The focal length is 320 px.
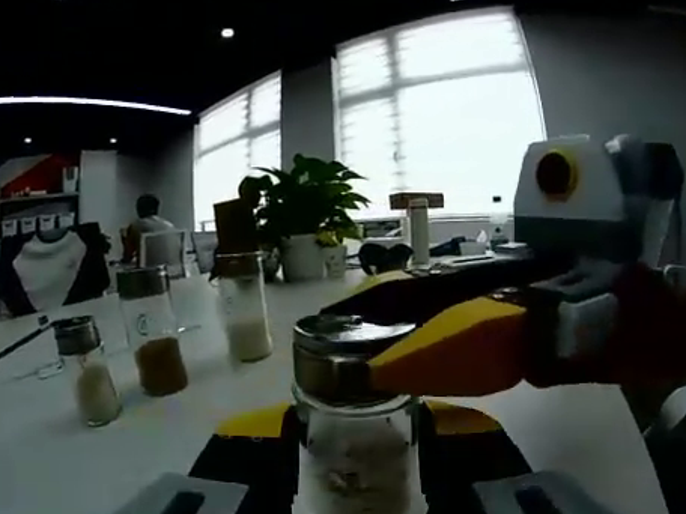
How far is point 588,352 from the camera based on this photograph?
0.260 feet

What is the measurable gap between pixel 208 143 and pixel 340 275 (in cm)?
368.6

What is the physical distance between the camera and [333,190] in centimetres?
85.3

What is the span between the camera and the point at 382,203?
252.2 cm

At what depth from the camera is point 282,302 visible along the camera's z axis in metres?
0.634

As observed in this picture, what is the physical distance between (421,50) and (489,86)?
0.667 m

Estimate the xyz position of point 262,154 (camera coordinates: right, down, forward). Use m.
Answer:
(-0.869, -1.103, 3.193)

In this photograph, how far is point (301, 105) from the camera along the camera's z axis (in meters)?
2.805

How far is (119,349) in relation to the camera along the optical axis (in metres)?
0.365

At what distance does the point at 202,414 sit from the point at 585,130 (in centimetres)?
243.2

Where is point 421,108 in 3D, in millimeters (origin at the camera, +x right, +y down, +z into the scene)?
(609, -1177, 2253)

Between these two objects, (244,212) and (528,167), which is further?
(244,212)

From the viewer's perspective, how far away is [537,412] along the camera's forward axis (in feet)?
0.594

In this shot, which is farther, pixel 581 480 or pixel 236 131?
pixel 236 131

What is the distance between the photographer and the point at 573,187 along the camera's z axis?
0.121 meters

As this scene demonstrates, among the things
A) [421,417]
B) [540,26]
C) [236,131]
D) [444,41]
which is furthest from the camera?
[236,131]

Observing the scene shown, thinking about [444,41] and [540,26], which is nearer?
[540,26]

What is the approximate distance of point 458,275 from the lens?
138 millimetres

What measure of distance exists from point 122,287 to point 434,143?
2.370 meters

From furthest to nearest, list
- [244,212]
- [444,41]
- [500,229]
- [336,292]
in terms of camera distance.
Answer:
1. [444,41]
2. [500,229]
3. [244,212]
4. [336,292]

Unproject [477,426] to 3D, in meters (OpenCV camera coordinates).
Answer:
(0.042, 0.053, 0.083)

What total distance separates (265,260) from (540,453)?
82.9cm

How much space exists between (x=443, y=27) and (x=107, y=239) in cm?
361.7
